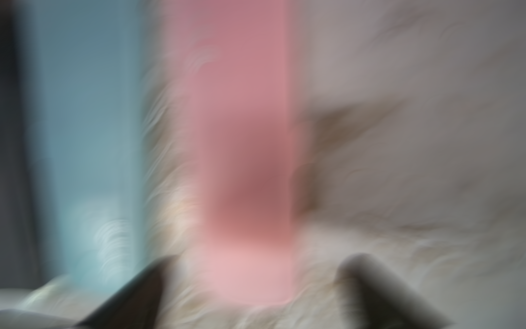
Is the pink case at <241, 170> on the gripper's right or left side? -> Looks like left.
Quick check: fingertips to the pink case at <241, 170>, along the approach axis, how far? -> Roughly 0.04 m ahead of the tips.
